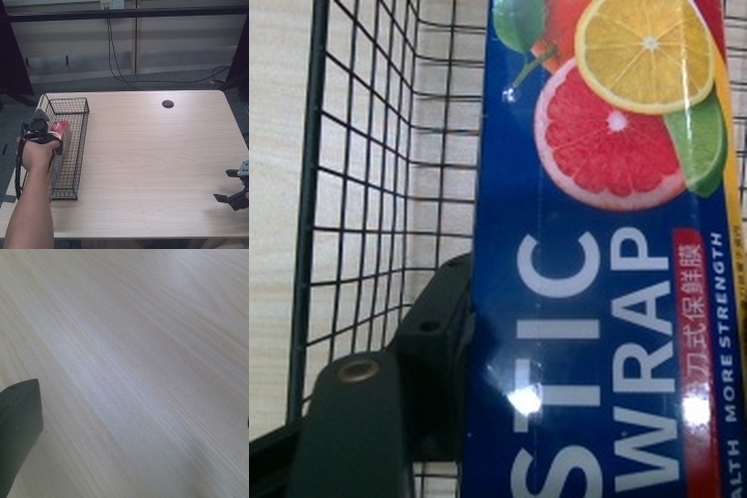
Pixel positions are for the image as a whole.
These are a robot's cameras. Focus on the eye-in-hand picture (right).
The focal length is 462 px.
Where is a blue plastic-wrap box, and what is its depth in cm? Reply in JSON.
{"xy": [607, 264], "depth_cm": 6.8}
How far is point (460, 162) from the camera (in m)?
0.17
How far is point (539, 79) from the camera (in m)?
0.08
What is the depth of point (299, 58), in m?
0.17
